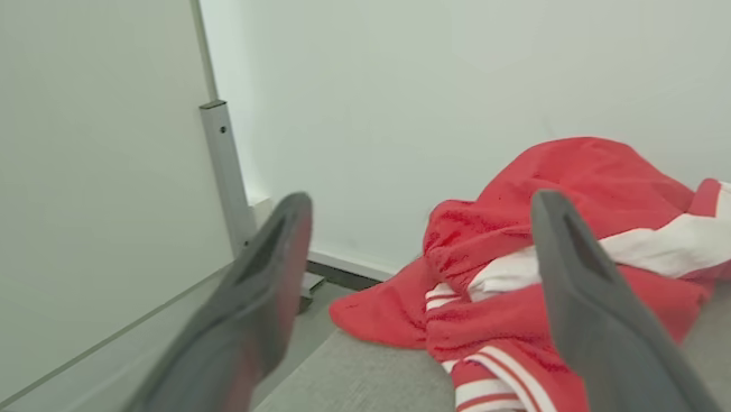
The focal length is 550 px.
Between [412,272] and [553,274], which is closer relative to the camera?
[553,274]

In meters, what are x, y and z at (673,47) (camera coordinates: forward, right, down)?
(0.605, 0.363, -0.186)

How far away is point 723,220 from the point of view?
0.333m

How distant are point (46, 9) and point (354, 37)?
0.419m

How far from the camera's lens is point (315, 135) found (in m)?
0.992

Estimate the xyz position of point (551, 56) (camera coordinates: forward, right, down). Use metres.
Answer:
(0.695, 0.245, -0.196)

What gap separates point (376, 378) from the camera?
1.193 feet

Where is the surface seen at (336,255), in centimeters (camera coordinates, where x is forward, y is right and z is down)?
(107.1, -5.0, 9.6)

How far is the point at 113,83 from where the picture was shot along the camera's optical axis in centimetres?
81.7

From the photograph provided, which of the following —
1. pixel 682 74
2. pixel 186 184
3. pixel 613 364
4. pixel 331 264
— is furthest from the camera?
pixel 331 264

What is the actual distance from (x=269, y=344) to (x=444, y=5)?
2.455 ft

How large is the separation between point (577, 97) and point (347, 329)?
0.463 m

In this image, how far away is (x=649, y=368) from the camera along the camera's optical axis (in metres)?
0.066

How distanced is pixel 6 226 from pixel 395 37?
58.5cm

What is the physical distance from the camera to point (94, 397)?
0.868 meters

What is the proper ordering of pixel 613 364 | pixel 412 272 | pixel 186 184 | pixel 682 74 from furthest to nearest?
1. pixel 186 184
2. pixel 682 74
3. pixel 412 272
4. pixel 613 364

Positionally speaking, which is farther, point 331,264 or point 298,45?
point 331,264

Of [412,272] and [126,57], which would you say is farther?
[126,57]

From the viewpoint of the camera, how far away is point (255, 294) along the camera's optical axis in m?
0.086

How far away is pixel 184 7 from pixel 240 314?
90.8 centimetres

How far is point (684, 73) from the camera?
0.608 meters

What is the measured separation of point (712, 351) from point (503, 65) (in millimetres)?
508

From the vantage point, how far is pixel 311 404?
0.354 meters
